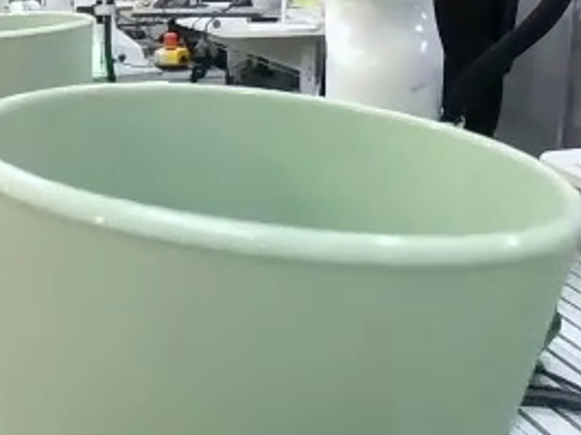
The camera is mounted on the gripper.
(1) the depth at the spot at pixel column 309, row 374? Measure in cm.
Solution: 6.0 cm.
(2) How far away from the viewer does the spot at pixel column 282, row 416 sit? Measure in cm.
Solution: 6.1 cm.
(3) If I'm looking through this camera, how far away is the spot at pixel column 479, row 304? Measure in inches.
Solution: 2.5 in.
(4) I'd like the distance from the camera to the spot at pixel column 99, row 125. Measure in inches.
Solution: 4.2 in.
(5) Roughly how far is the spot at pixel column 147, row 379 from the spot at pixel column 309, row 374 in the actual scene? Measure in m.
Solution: 0.013 m.
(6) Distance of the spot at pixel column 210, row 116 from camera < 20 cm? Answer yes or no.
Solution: Yes.
